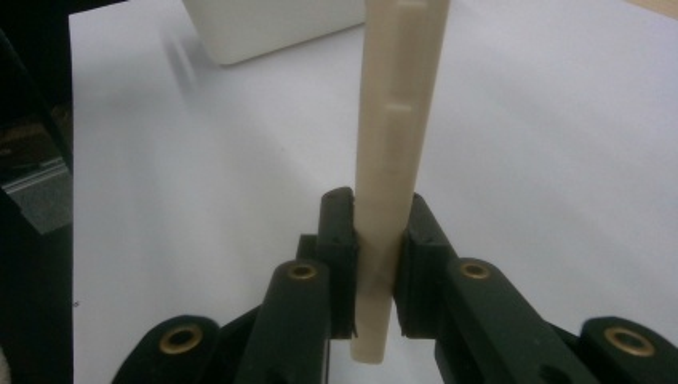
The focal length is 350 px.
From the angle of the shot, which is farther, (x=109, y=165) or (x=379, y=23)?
(x=109, y=165)

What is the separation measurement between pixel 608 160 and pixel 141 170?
31.1 centimetres

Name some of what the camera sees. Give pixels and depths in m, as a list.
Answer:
- cream plastic board (397, 160): 0.072 m

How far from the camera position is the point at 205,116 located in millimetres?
279

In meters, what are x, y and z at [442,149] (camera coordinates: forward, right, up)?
(0.234, 0.070, 0.028)

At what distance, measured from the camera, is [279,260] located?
7.64 inches

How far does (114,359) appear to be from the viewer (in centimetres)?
16.9

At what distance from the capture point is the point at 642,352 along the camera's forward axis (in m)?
0.052

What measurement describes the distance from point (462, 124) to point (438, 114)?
1.9 cm

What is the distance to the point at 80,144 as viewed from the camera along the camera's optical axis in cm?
27.0

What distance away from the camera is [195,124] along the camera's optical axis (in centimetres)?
27.3

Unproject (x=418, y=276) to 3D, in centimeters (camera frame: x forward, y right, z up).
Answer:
(7.6, 1.8, -1.9)

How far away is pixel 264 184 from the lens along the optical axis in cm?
22.9

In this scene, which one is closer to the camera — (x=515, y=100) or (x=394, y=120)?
(x=394, y=120)

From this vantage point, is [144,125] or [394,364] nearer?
[394,364]

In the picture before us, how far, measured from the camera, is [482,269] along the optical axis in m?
0.071

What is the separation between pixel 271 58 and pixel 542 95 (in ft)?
0.755

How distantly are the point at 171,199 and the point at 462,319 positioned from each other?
213 mm
